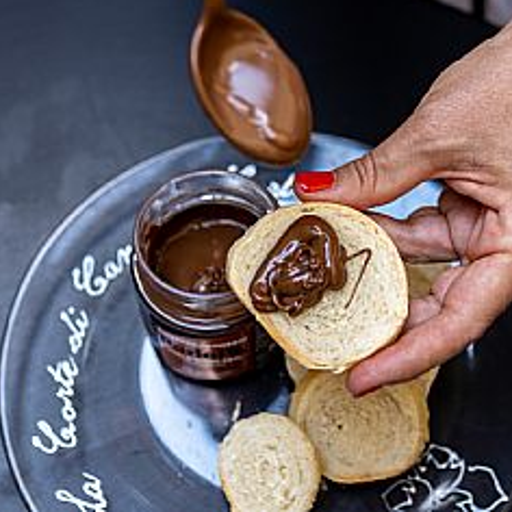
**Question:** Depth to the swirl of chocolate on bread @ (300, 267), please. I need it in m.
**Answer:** 0.606 metres

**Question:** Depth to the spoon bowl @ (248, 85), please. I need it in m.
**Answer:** 0.706 metres

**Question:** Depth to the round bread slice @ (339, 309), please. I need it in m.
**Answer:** 0.623 metres

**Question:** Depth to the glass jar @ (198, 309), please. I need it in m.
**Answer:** 0.615 metres

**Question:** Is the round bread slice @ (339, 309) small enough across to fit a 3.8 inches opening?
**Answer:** yes

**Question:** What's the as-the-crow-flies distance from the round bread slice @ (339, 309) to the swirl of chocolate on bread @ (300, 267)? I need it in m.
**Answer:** 0.026 metres

